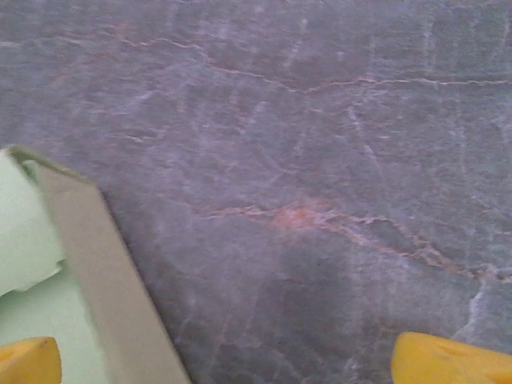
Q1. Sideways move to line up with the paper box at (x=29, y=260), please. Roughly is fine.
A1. 0.07 metres left

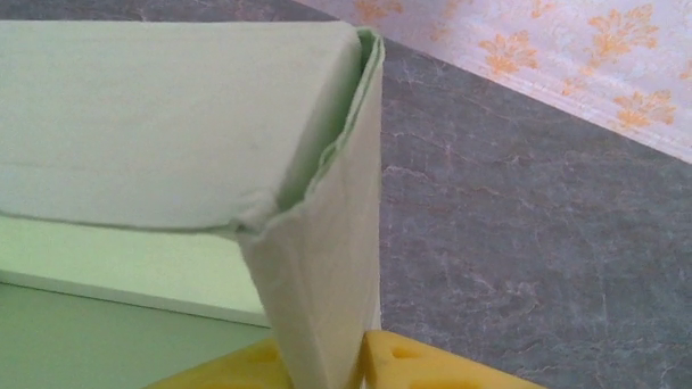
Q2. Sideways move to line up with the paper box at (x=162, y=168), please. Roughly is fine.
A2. 0.02 metres left

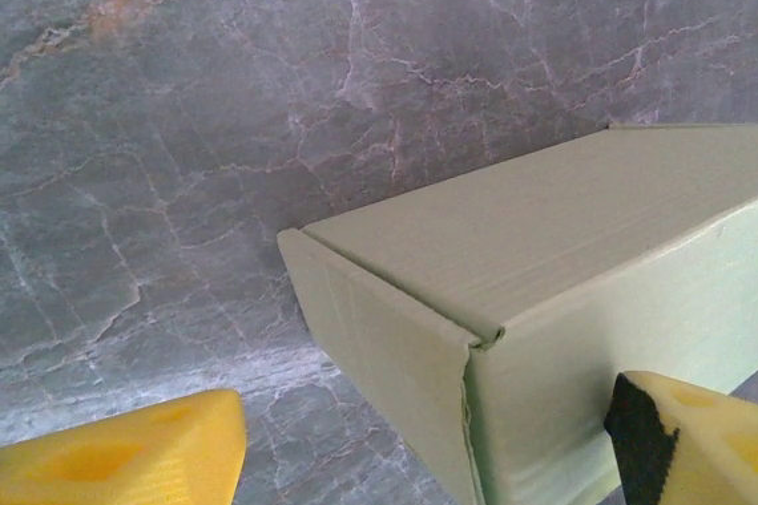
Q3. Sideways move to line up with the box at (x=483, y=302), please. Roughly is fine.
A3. 0.01 metres right

